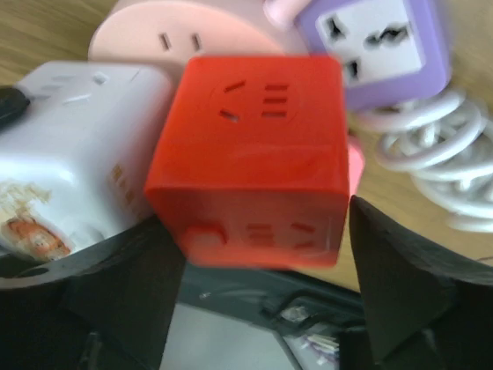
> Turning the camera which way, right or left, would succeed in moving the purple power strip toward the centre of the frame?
right
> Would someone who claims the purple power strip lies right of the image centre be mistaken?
no
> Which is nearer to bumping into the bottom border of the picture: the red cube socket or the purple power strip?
the red cube socket
